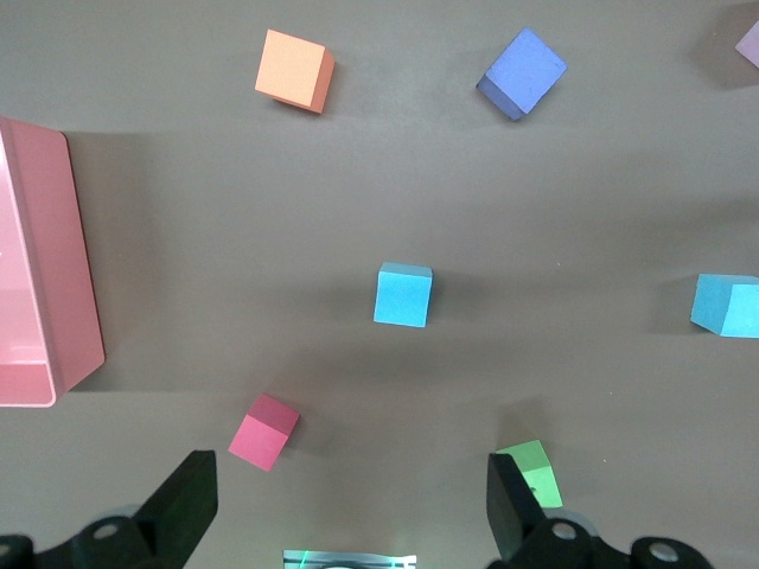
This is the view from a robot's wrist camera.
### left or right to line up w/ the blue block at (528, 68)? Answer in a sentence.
Relative to my fingers, the blue block at (528, 68) is on my right.

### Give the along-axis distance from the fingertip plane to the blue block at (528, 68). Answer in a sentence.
The approach depth from the fingertips to the blue block at (528, 68) is about 30.8 centimetres.

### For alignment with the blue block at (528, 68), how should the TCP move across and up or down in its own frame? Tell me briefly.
Shift 15.2 centimetres to the right and 25.4 centimetres up.

